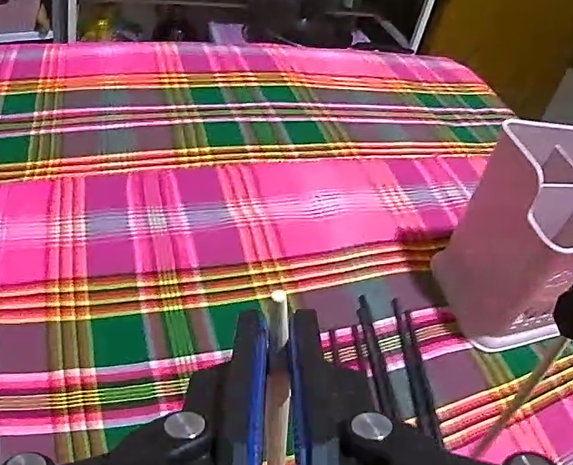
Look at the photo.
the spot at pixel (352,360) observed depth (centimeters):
33
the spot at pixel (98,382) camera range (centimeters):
28
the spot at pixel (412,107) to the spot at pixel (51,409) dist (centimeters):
51
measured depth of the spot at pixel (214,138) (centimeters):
46
